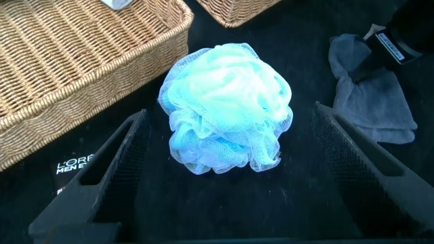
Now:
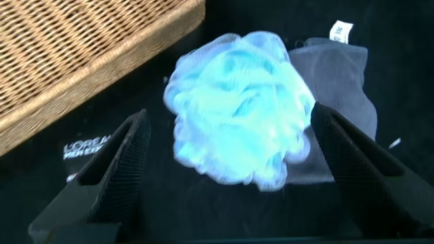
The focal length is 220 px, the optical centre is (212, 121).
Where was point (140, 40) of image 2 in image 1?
[139, 53]
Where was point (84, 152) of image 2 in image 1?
[78, 166]
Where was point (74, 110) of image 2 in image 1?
[72, 131]
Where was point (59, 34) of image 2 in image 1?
[66, 70]
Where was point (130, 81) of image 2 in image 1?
[126, 104]
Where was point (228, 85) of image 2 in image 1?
[213, 69]
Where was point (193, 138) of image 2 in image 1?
[188, 122]
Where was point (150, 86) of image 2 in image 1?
[144, 106]
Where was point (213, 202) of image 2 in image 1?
[215, 215]
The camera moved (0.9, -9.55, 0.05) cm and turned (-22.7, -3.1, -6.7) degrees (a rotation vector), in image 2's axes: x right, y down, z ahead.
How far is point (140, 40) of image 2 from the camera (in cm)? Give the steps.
In image 1: (139, 53)
Lens distortion: small
Without the rotation = (139, 53) rotated by (22.7, 3.1, 6.7) degrees = (152, -70)
Shift in y = -70 - 40 = -110 px
Pixels from centre = -70 - 121 = -191 px
Depth = (focal length * move down - pixels from centre * move ahead) / shift = (220 * (-9.55) - (-191) * 0.05) / (-110) = (-2101 - (-9.55)) / (-110) = -2091.45 / (-110) = 19.0 cm
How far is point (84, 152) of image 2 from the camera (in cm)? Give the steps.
In image 1: (78, 166)
Lens distortion: small
Without the rotation = (78, 166) rotated by (22.7, 3.1, 6.7) degrees = (93, 63)
Shift in y = 63 - 152 = -89 px
Pixels from centre = 63 - 121 = -58 px
Depth = (focal length * move down - pixels from centre * move ahead) / shift = (220 * (-9.55) - (-58) * 0.05) / (-89) = (-2101 - (-2.9)) / (-89) = -2098.1 / (-89) = 23.6 cm
